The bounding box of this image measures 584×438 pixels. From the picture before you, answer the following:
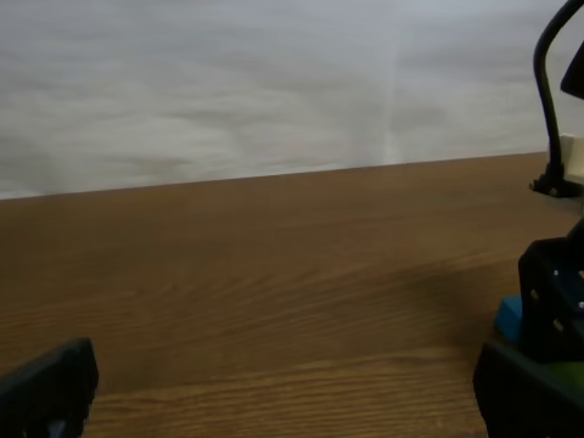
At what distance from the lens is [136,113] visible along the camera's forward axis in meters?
0.563

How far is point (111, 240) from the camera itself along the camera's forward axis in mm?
478

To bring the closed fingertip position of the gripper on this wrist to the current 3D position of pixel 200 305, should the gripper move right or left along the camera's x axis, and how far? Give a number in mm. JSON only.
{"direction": "left", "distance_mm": 85}

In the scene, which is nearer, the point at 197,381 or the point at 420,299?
the point at 197,381

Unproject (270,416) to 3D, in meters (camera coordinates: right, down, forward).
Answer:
(-0.015, 0.137, 0.272)

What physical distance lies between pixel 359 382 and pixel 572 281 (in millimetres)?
156

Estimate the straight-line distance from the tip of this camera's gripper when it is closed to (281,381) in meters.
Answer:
0.219

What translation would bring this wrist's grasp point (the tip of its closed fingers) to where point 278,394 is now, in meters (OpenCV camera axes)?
(-0.008, 0.093, 0.191)

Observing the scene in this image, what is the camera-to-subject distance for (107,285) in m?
0.403

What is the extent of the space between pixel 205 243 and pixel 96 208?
20.0 centimetres

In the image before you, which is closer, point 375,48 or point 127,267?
point 127,267

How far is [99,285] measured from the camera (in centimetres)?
40.3

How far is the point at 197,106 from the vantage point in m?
0.574

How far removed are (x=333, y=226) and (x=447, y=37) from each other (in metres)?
0.339

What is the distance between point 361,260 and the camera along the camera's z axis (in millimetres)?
431

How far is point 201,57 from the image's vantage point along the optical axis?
54.3cm

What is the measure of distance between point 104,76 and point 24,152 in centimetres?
16.6

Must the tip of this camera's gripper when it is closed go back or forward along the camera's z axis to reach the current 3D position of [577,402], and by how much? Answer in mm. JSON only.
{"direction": "back", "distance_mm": 29}

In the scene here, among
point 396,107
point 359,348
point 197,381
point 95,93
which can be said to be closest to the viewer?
point 197,381

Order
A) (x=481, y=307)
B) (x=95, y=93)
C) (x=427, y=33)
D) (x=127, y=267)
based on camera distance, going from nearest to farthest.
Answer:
(x=481, y=307) < (x=127, y=267) < (x=95, y=93) < (x=427, y=33)

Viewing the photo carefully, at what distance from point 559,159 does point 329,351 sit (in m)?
0.217

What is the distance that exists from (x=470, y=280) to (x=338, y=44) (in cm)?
37.0

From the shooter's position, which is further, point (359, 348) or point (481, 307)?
point (481, 307)

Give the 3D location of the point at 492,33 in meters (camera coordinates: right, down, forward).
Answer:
(0.296, -0.275, 0.588)

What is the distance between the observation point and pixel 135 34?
1.681 feet

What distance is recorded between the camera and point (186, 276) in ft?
1.354

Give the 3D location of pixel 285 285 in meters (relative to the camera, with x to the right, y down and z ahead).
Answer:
(-0.007, 0.067, 0.397)
